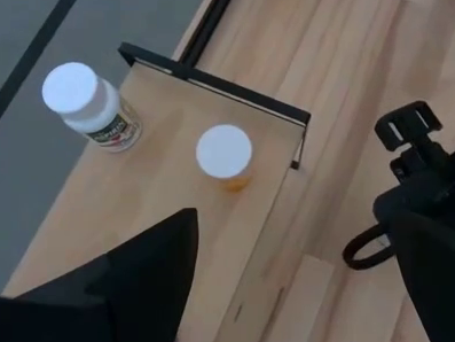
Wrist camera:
> If the aim is to nudge the white cap at x=225, y=144 so it ends up further from the small white bottle at x=81, y=98, should the gripper contact the white cap at x=225, y=144 on its right or left side from the camera's perspective?
left
> A robot computes the horizontal offset from the white cap at x=225, y=144 to the small white bottle at x=81, y=98 in image pixels, with x increasing rightward. Is that offset positive or negative?
negative
